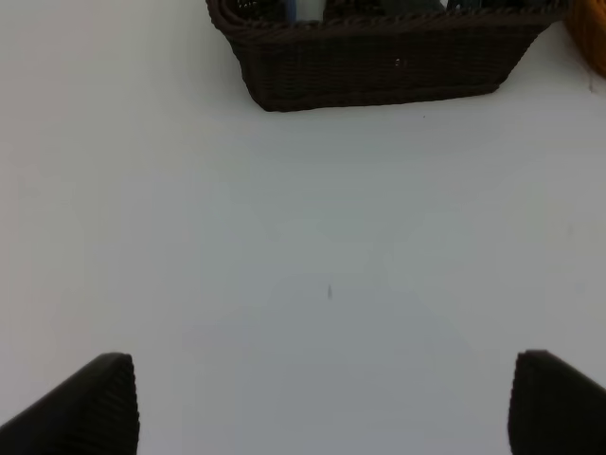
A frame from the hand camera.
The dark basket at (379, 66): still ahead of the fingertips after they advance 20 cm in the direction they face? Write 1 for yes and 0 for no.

1

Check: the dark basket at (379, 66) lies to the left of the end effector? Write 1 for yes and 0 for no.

0

